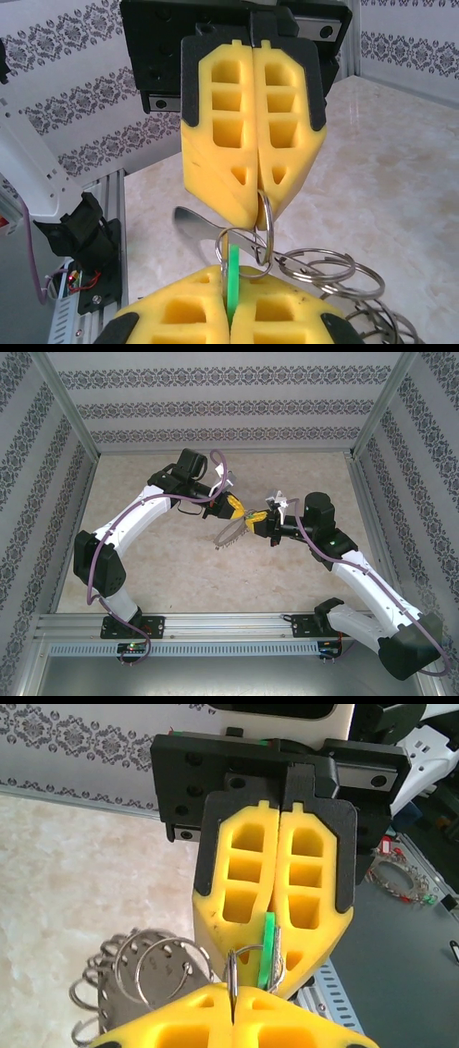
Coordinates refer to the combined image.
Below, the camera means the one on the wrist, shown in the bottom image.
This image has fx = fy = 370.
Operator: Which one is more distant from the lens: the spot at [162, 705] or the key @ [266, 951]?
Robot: spot at [162, 705]
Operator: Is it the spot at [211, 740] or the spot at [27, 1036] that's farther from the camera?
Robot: spot at [27, 1036]
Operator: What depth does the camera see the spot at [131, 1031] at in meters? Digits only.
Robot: 0.069
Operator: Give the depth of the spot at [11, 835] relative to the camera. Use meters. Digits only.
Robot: 0.493
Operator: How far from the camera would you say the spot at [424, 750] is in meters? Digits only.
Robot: 0.398
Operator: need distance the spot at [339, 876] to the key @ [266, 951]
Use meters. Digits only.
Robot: 0.037
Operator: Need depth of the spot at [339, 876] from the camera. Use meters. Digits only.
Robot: 0.118
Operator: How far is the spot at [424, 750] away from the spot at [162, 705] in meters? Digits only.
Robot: 0.400
